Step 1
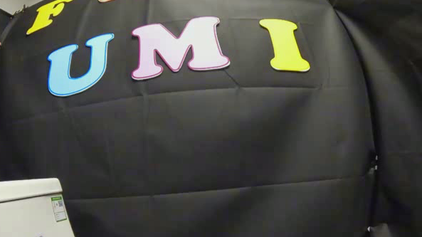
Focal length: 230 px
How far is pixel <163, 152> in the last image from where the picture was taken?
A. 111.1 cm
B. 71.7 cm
B.
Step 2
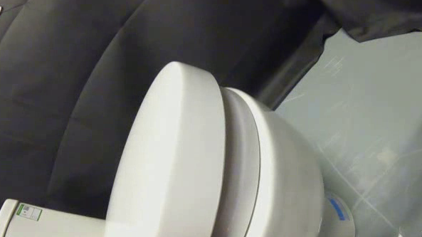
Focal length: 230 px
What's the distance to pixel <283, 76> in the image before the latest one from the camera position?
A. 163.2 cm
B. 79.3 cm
B.
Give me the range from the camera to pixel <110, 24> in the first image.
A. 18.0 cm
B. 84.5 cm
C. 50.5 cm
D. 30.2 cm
B.
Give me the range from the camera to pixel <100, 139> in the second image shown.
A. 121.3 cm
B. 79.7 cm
B.
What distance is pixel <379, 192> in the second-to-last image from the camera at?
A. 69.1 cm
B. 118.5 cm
A.
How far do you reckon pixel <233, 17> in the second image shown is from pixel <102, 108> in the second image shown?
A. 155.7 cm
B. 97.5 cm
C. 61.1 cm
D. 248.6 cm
C.
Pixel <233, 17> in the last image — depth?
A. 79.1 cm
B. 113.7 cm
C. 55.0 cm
A.
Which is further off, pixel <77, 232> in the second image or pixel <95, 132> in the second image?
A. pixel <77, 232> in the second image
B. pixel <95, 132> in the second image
B.
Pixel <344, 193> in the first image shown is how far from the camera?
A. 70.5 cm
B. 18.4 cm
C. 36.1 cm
A.
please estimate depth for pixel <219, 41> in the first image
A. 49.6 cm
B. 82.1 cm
B.
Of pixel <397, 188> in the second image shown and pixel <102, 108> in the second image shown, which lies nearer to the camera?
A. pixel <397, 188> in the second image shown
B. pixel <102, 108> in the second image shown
A.
